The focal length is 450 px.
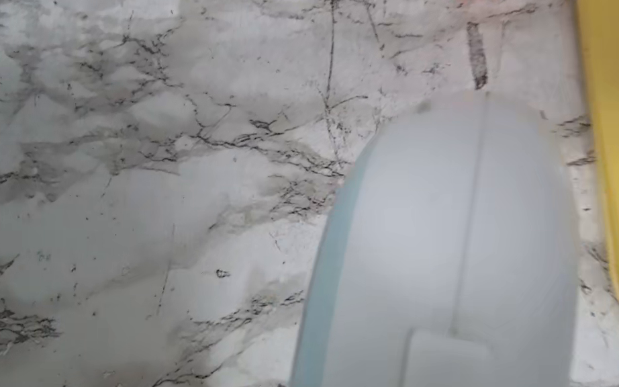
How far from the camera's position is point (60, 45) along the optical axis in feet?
1.175

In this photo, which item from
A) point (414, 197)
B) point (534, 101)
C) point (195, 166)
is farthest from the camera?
point (195, 166)

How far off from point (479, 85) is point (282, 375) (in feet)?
0.677

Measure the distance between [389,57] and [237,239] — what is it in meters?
0.147

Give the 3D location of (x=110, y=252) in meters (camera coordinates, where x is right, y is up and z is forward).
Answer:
(-0.125, -0.036, 0.321)

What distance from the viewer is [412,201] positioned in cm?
6.3

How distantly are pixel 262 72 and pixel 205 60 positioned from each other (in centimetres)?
4.2

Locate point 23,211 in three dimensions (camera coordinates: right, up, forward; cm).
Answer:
(-18.6, -1.2, 34.3)

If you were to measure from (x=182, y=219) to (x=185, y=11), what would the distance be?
137 mm

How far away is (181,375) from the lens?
0.969ft

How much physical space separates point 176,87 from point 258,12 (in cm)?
7.3

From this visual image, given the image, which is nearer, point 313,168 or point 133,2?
point 313,168

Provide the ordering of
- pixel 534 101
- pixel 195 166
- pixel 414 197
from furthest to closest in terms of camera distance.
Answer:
pixel 195 166 → pixel 534 101 → pixel 414 197

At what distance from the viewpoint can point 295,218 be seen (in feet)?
0.957

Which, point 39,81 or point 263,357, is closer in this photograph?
point 263,357

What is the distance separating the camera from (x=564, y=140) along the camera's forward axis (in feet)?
0.832

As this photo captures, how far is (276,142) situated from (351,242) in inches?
9.58

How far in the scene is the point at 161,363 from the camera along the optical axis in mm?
300

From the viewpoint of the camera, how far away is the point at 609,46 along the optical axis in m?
0.251

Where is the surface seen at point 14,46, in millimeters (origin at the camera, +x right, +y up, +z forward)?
(-205, 98, 368)

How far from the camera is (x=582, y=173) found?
248 mm

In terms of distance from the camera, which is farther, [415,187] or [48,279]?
[48,279]

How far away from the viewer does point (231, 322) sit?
0.292 meters
